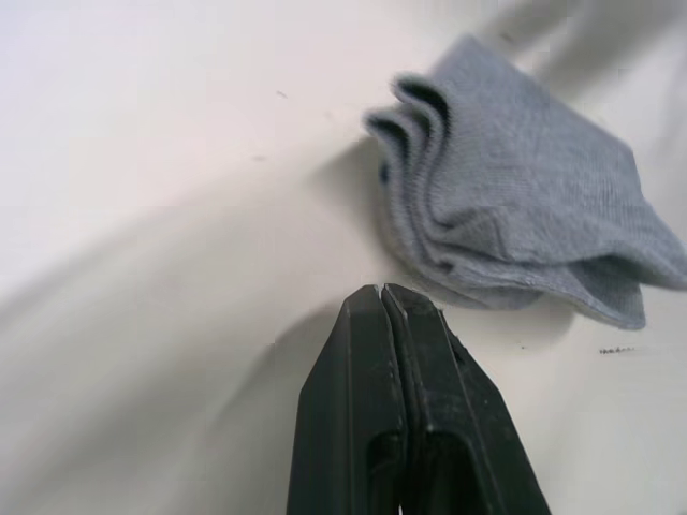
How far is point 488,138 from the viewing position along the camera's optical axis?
10.9 centimetres

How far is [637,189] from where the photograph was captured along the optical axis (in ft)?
0.42

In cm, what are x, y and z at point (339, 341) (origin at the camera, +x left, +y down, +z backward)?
(0.1, 1.4, -7.1)

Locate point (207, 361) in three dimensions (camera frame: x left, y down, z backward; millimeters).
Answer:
(29, 22, -91)

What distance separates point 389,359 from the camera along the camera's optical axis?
0.07 m

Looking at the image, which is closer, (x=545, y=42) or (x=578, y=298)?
(x=578, y=298)

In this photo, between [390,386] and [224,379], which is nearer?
[390,386]

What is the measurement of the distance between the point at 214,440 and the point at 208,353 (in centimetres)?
1.8

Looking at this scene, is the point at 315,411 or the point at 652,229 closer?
the point at 315,411

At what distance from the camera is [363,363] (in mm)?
65

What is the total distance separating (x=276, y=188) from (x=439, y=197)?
4.5 centimetres

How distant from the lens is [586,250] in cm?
10.3

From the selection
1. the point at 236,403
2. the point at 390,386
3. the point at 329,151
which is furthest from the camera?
the point at 329,151

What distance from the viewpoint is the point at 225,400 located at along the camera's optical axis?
91 millimetres

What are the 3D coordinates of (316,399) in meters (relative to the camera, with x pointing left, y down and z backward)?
(0.004, 0.022, -0.065)

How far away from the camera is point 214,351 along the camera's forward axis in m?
0.09

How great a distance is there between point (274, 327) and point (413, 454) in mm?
50

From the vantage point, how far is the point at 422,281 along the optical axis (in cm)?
11.6

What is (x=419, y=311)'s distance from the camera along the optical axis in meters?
0.08

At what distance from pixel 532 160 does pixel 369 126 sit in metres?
0.04

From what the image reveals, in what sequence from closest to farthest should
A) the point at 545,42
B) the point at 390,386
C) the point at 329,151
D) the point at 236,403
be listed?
the point at 390,386 < the point at 236,403 < the point at 329,151 < the point at 545,42

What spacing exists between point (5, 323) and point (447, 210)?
99 millimetres

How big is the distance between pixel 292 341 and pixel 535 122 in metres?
0.09
